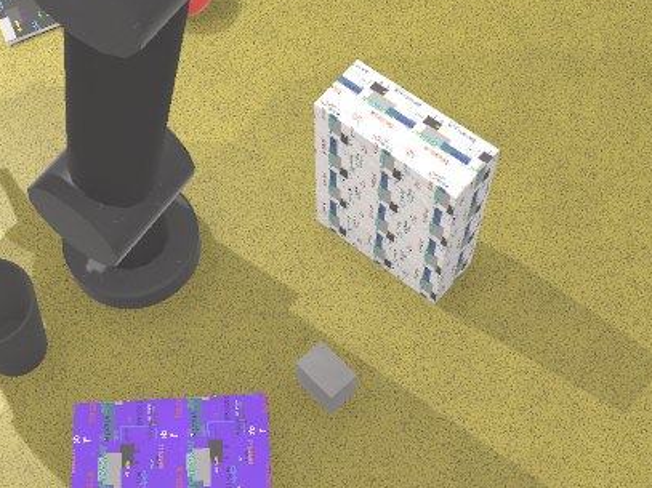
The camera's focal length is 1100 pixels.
**Given the surface at (58, 96) and the box at (399, 180), return the one farther from the camera.**
surface at (58, 96)

**What's the difference between how far the surface at (23, 207) is and how far the surface at (90, 229) is from the camera (centimetres)?**
19.9

**What depth would a depth sensor at the camera report for the book at (170, 468) (centimetres)?**
100.9

**Say the depth of the surface at (24, 250). (Unit: centimetres)**
112.7

**Find the distance between the surface at (106, 463) and the camera. (Unit: centimetres)**
101.1

